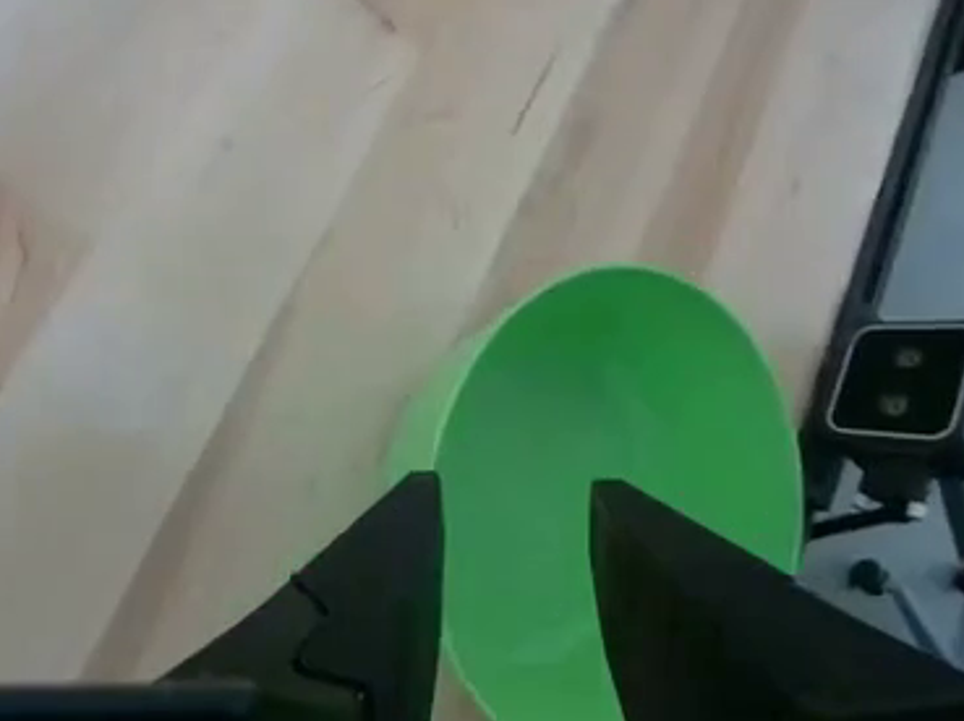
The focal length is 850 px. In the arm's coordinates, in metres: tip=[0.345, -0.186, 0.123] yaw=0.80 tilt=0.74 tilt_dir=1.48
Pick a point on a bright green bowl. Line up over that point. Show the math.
Bright green bowl: at (610, 385)
Where the gripper would land: (219, 482)
Offset right in the image ≈ 0.114 m
Offset up in the image ≈ 0.025 m
Image right, in the arm's axes = (cos(yaw), sin(yaw)) = (cos(0.80), sin(0.80)) = (0.697, 0.717)
Image up, in the arm's axes = (-sin(yaw), cos(yaw)) = (-0.717, 0.697)
Move = offset right × image right + offset up × image up = 0.114 × (0.697, 0.717) + 0.025 × (-0.717, 0.697) = (0.062, 0.099) m
Goal = tip + move = (0.345, -0.186) + (0.062, 0.099) = (0.407, -0.087) m
Distance to move = √(0.062² + 0.099²) = 0.117 m
Already lined up (within 0.02 m)? 0.117 ≥ 0.02, so no
